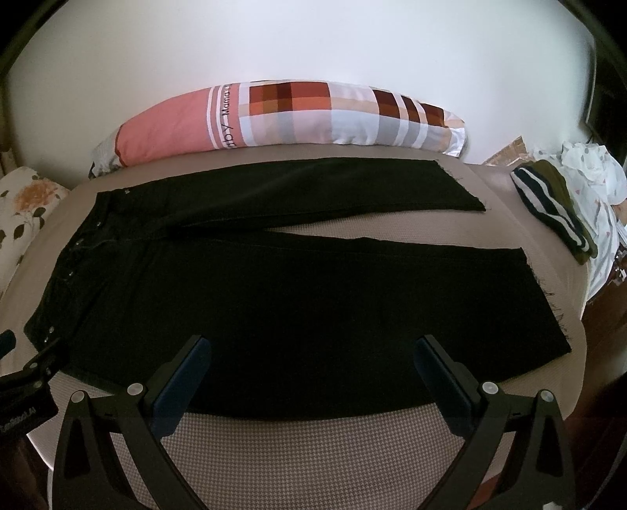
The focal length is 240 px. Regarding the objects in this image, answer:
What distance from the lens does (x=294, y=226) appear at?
0.307 meters

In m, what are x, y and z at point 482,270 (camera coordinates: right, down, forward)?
(0.224, 0.006, 0.261)

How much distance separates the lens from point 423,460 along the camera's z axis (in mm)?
130

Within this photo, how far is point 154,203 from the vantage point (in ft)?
1.102

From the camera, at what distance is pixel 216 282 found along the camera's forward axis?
240 millimetres

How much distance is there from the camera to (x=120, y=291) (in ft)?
0.722

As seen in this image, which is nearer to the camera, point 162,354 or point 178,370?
point 178,370

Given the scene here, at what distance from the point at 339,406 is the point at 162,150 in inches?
24.65

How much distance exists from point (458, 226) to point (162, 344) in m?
0.420

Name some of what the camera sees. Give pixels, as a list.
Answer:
- white cloth (592, 169)

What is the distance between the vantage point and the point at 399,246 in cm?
28.1

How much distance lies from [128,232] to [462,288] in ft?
1.453

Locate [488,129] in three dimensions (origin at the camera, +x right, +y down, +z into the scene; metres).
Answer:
(0.568, -0.442, 0.533)

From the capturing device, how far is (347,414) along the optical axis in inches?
6.31

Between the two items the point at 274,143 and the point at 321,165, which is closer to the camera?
the point at 321,165

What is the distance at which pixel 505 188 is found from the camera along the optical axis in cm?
49.5

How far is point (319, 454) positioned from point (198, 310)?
171 millimetres

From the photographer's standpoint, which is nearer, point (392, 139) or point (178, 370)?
point (178, 370)
